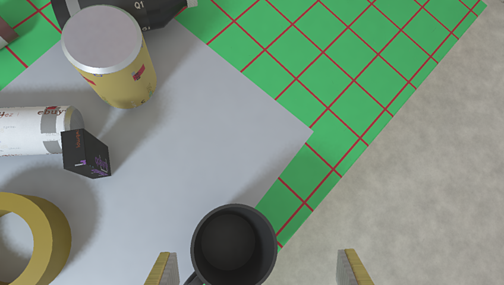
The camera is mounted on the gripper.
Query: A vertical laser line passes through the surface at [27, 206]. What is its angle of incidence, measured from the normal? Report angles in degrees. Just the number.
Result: 0
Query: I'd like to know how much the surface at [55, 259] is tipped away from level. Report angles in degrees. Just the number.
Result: 90
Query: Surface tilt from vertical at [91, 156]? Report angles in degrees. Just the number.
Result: 0
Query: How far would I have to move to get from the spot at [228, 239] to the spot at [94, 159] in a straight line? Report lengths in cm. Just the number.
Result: 17.2
